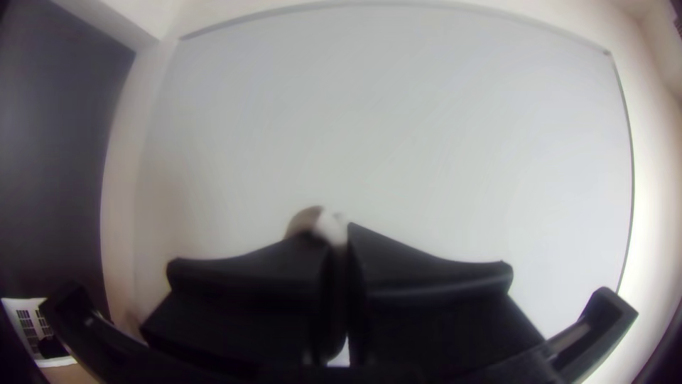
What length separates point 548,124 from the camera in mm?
448

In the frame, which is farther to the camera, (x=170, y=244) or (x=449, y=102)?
(x=170, y=244)

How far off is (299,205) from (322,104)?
0.255 metres

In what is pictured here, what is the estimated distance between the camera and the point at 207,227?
24.71 inches

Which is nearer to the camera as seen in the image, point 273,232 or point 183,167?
point 273,232

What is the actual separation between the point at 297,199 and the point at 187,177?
41.4 centimetres

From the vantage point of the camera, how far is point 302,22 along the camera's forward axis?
66.7cm

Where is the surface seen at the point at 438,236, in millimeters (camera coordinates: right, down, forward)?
(210, 159, 484)

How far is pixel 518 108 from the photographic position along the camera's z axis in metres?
0.473

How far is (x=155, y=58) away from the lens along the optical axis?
3.013 ft

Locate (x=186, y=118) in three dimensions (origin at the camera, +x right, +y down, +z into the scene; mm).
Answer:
(-553, -160, 733)

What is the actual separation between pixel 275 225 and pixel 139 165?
761mm

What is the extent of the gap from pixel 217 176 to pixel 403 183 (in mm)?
515

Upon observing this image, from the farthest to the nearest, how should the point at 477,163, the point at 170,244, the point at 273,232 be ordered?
the point at 170,244, the point at 273,232, the point at 477,163

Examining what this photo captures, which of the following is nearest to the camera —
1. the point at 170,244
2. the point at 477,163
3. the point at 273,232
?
the point at 477,163

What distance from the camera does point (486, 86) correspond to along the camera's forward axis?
50.2 centimetres

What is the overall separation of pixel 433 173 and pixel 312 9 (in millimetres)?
617

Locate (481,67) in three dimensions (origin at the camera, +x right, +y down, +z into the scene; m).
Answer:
(0.353, -0.243, 0.510)

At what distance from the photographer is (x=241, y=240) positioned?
23.26 inches

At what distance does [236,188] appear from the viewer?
0.621 meters

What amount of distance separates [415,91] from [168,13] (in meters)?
1.356

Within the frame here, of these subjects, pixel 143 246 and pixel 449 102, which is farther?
pixel 143 246

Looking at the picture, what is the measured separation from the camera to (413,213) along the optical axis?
0.505m
